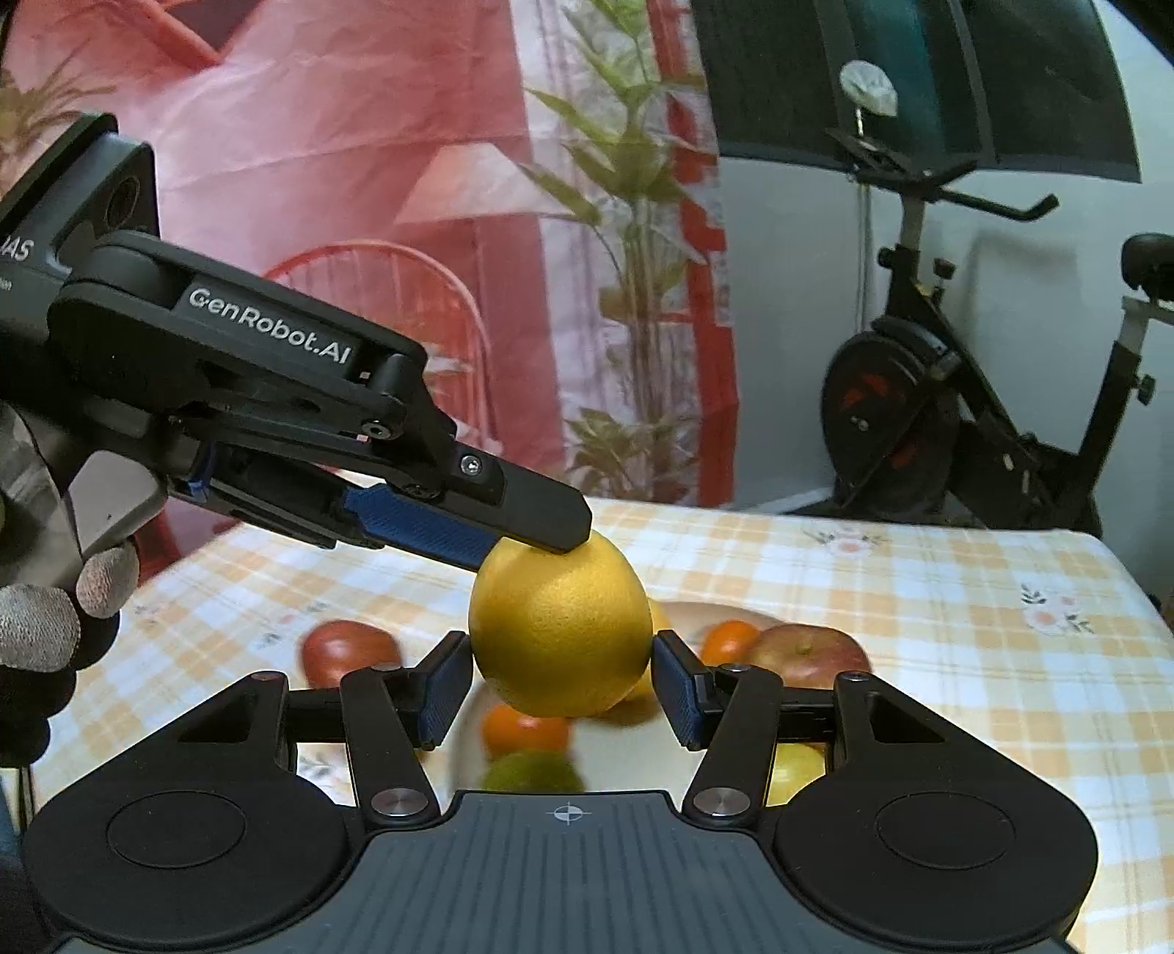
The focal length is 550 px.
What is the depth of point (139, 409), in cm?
9.8
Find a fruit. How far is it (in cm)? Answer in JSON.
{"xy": [560, 630], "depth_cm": 12.4}
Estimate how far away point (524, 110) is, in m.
0.670
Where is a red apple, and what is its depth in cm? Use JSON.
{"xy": [805, 654], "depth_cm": 20.4}
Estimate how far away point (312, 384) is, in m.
0.086
